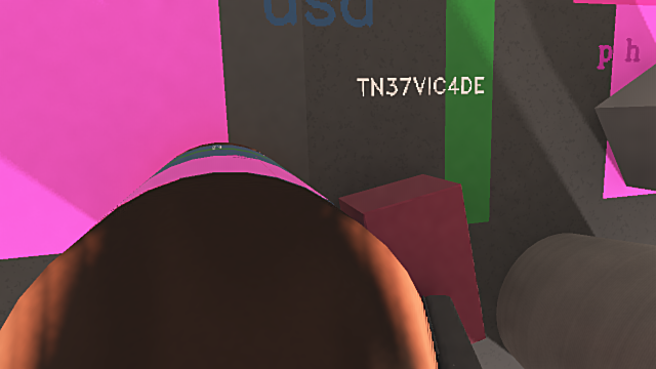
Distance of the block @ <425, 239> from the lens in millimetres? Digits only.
128
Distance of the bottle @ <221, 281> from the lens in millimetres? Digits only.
31
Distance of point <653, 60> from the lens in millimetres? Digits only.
172
